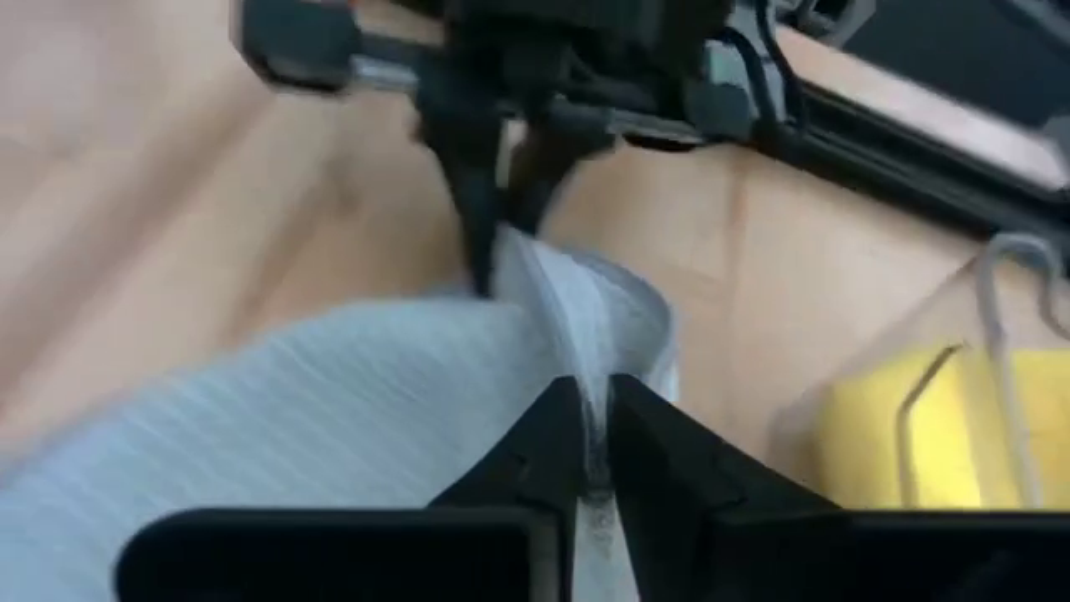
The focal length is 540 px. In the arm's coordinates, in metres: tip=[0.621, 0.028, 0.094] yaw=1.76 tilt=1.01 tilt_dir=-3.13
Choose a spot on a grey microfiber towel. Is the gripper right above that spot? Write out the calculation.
Grey microfiber towel: pixel (343, 417)
Spot straight below the gripper: (494, 512)
Gap right in the picture ≈ -0.053 m
Gap up in the picture ≈ 0.024 m
Picture right, in the arm's axes = (cos(yaw), sin(yaw)) = (cos(1.76), sin(1.76)) = (-0.188, 0.982)
Picture up, in the arm's axes = (-sin(yaw), cos(yaw)) = (-0.982, -0.188)
Move = gap right · picture right + gap up · picture up = -0.053 · (-0.188, 0.982) + 0.024 · (-0.982, -0.188) = (-0.014, -0.057) m
Target = tip + move = (0.621, 0.028) + (-0.014, -0.057) = (0.607, -0.029) m
Distance to move = √((-0.014)² + (-0.057)²) = 0.059 m
Lined up (within 0.02 m)? 0.059 ≥ 0.02, so no
